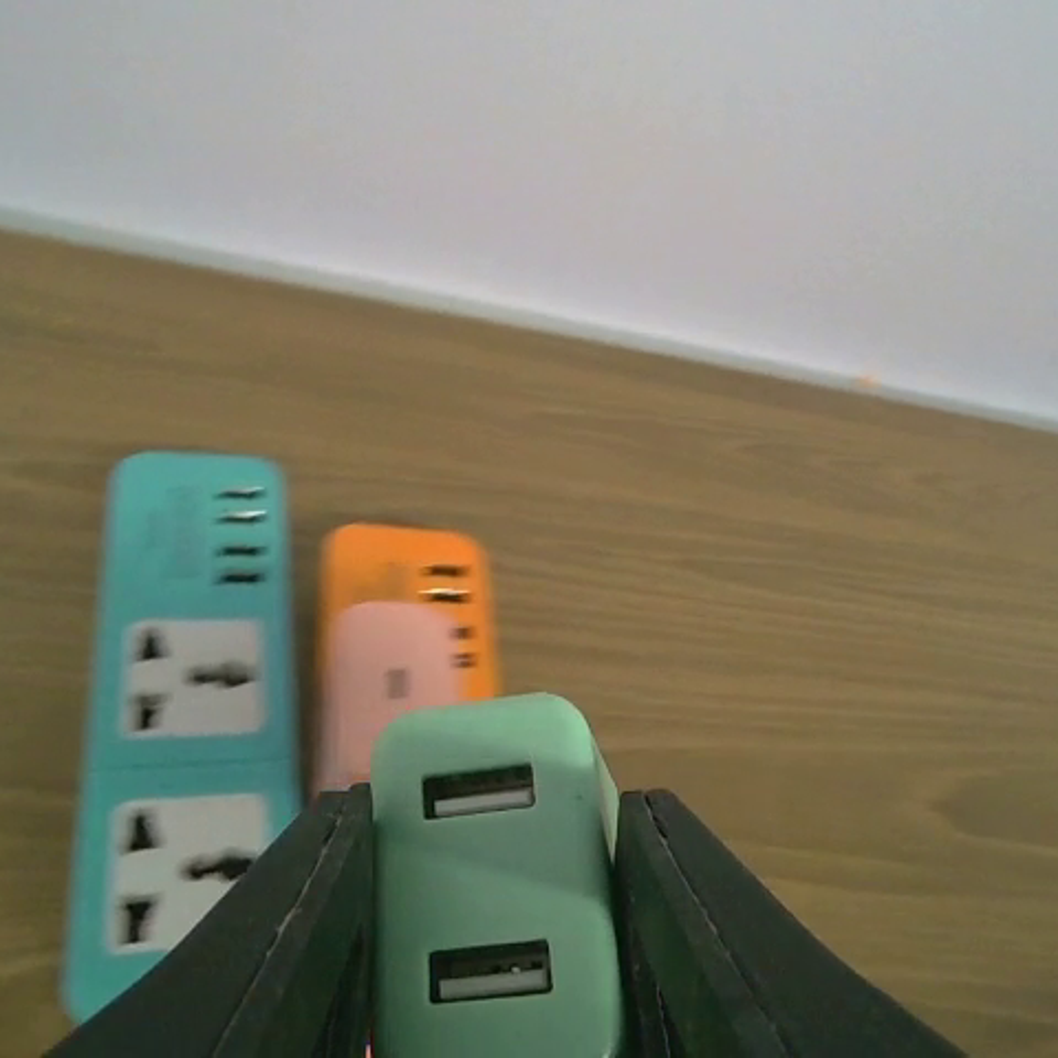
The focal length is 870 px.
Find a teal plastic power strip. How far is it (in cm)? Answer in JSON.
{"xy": [490, 792], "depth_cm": 9.4}
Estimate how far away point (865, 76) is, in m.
0.347
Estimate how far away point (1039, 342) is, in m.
0.472
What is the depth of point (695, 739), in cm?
29.0
